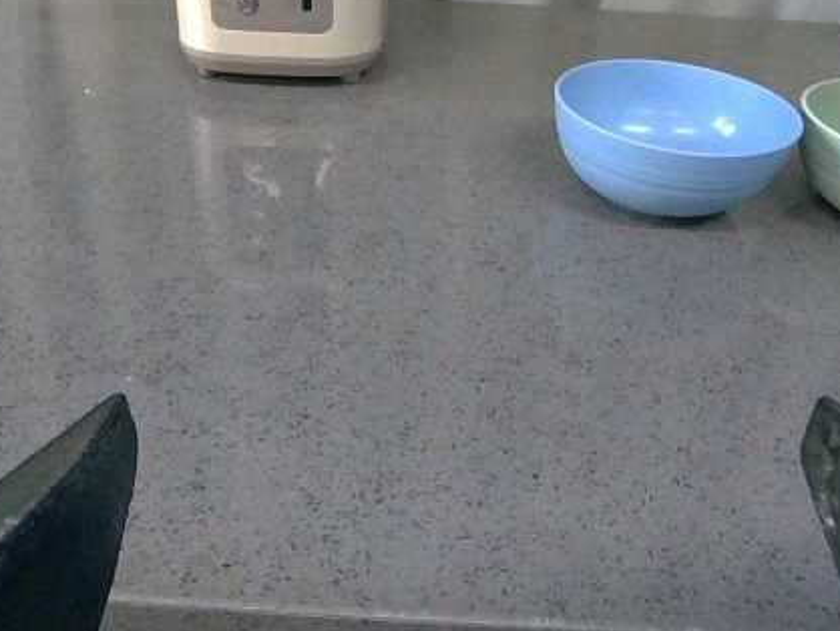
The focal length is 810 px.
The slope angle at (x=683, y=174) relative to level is 74 degrees.
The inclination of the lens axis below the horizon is 36 degrees.
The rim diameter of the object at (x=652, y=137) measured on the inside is 12.4 cm.
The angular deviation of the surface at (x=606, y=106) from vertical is 26 degrees.
